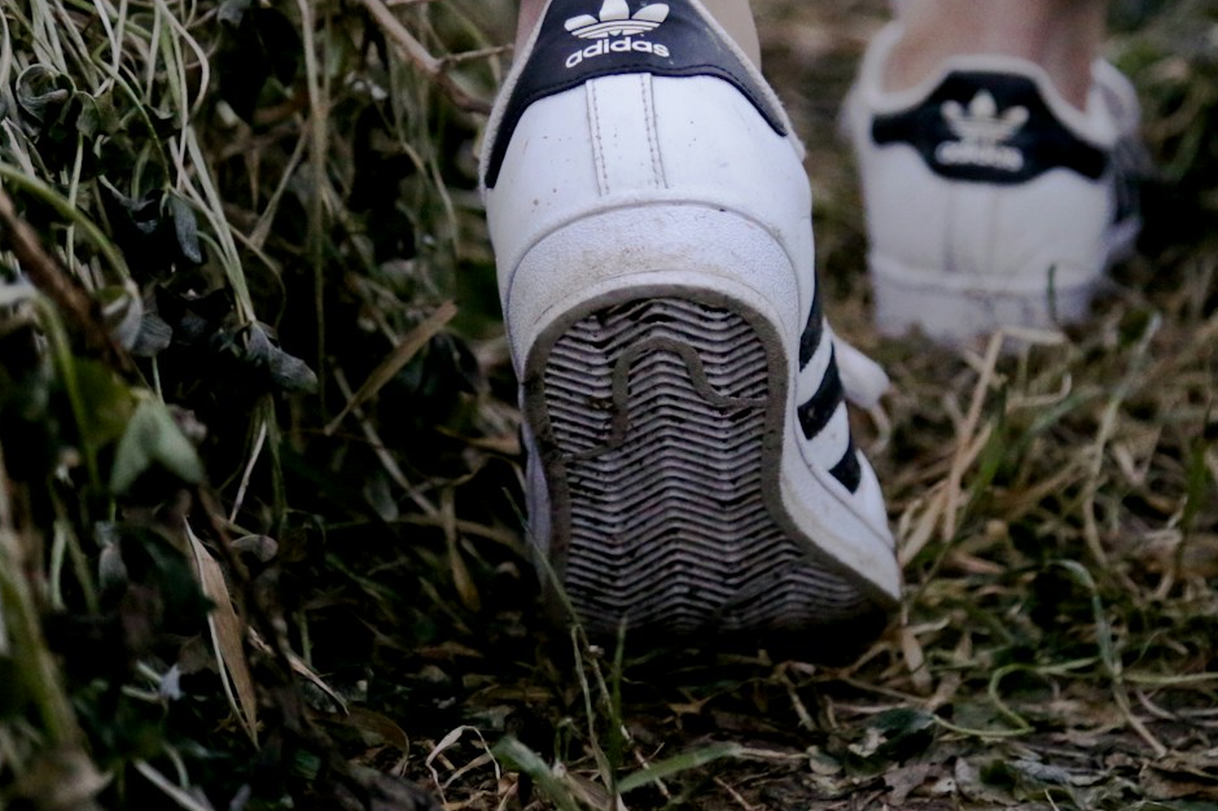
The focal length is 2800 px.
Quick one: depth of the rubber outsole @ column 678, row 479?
Depth: 698 millimetres.
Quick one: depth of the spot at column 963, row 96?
Depth: 955 millimetres.
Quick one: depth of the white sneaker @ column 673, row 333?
Depth: 668 millimetres.
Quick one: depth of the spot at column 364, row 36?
Depth: 804 millimetres.
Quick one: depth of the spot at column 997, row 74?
Depth: 955 millimetres.
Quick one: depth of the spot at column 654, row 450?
Depth: 690 millimetres.
